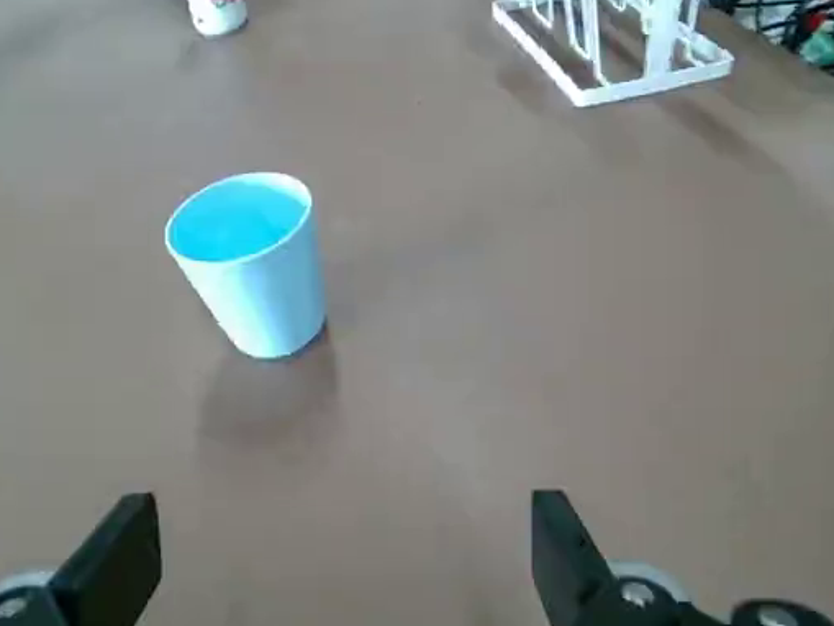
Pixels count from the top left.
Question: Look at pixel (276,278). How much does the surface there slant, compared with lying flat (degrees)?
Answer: 82

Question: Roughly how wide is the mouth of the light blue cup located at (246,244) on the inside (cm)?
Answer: 6.8

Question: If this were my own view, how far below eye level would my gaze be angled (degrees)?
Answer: 46

